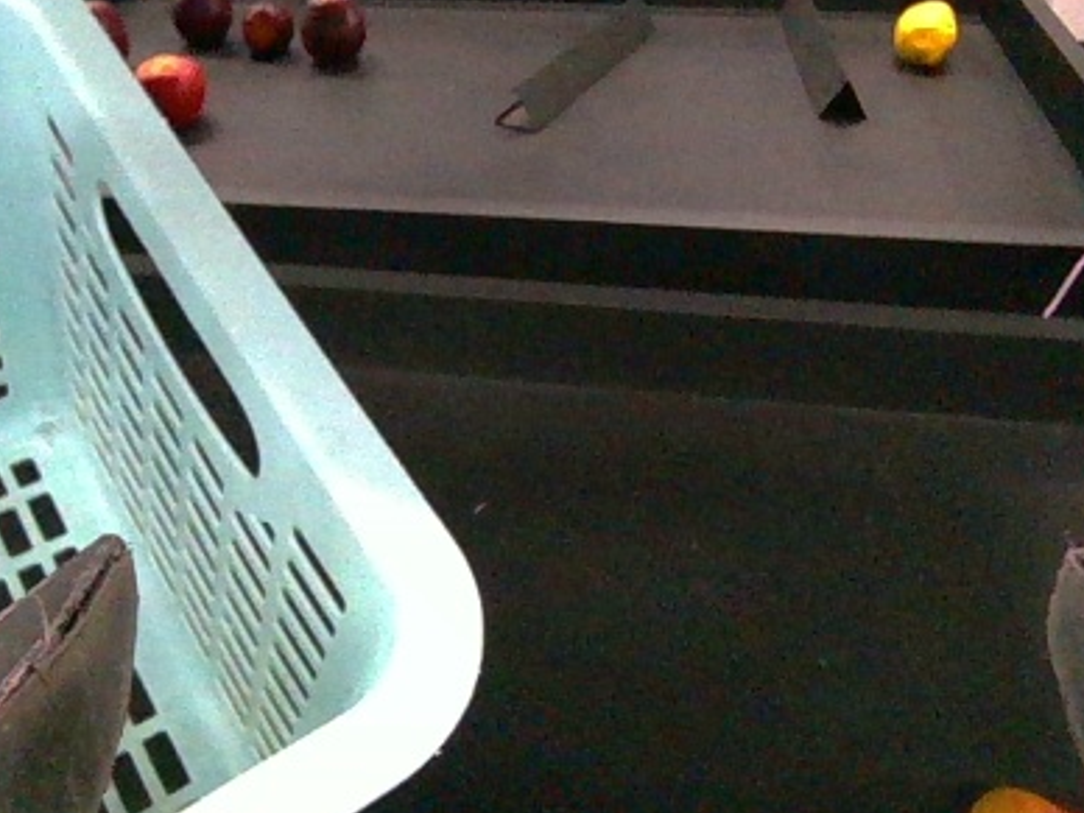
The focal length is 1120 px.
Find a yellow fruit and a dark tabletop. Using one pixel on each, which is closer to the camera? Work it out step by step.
Yellow fruit: pixel (926, 32), depth ≈ 126.9 cm
Dark tabletop: pixel (727, 546), depth ≈ 68.2 cm
Compare the depths: 68.2 < 126.9
Answer: dark tabletop
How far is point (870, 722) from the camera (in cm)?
57.4
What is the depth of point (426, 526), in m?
0.231
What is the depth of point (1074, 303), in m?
0.840
